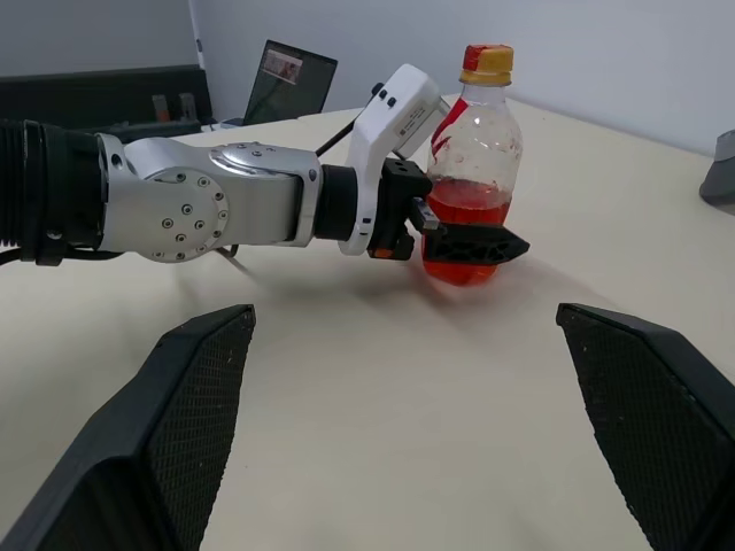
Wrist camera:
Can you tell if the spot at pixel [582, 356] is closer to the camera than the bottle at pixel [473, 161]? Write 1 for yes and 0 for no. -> 1
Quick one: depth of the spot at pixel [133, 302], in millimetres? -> Maybe 332 millimetres.
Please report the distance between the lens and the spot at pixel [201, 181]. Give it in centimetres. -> It's roughly 23.7 centimetres from the lens.
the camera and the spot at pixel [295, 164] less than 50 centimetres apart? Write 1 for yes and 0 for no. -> 1
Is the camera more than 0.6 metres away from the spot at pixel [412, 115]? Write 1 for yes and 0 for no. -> 0
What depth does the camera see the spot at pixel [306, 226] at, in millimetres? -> The camera is 281 millimetres from the spot at pixel [306, 226].
